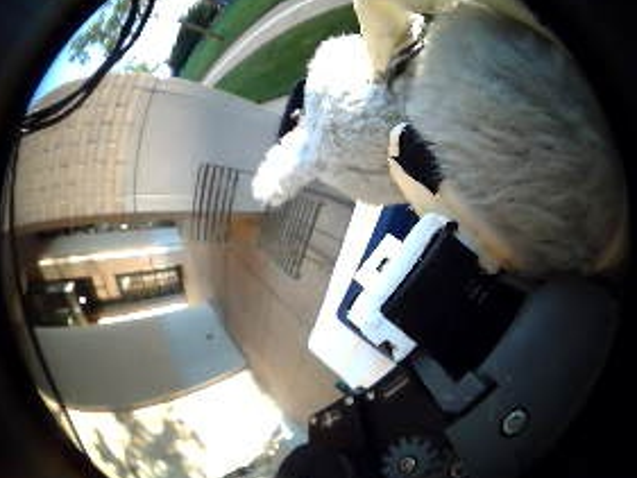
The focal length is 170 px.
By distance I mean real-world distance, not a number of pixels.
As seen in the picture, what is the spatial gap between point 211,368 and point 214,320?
3.927ft

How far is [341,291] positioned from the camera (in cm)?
33.7

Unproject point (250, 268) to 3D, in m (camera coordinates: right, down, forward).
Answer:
(-0.859, 0.377, 2.050)

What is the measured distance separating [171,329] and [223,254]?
2190 millimetres

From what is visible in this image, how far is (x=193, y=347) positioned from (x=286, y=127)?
3.866 meters

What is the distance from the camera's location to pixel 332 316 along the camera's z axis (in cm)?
35.3

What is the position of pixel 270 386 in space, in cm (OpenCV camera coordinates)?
(-74.7, 239.4, 214.6)

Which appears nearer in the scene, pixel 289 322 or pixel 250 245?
pixel 289 322

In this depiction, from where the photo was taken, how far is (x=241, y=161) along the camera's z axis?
3.490 ft

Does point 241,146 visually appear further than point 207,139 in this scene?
Yes

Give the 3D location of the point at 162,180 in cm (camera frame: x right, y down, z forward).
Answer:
(-90.9, -34.1, 72.3)

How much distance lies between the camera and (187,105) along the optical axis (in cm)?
64.3

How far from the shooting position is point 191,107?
670 mm

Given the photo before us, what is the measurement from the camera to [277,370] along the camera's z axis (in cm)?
193.5

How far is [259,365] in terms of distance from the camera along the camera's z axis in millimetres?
2258

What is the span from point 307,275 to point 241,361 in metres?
2.647

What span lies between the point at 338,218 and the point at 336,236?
0.432 feet

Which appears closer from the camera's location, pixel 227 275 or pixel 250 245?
pixel 250 245

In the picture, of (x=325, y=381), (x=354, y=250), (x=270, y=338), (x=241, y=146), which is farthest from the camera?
(x=270, y=338)

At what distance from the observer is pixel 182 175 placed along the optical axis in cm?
80.8

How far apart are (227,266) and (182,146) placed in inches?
85.00

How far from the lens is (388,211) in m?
0.180

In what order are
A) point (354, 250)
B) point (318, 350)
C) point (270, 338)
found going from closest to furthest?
1. point (354, 250)
2. point (318, 350)
3. point (270, 338)
